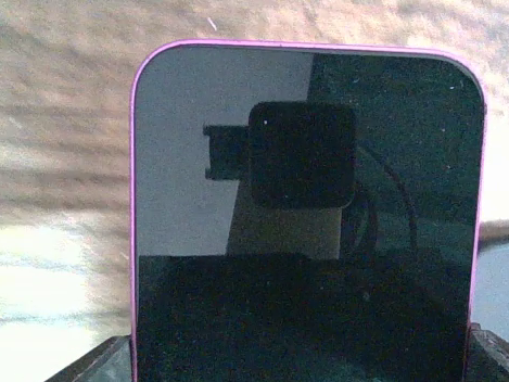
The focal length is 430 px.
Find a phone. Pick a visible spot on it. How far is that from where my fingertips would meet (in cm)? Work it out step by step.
Where the fingertips would meet: pixel (300, 358), depth ≈ 9.5 cm
Phone: pixel (306, 175), depth ≈ 7.9 cm
Ahead = object depth - fingertip depth = 7.9 - 9.5 = -1.6 cm
Right of the fingertips ≈ 0.1 cm
Down from the fingertips ≈ -4.0 cm
Total distance = sqrt(ahead^2 + right^2 + down^2) = sqrt((-1.6)^2 + 0.1^2 + (-4.0)^2) = 4.3 cm
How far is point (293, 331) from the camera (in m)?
0.084
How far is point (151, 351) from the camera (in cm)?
8.3
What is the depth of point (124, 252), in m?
0.136
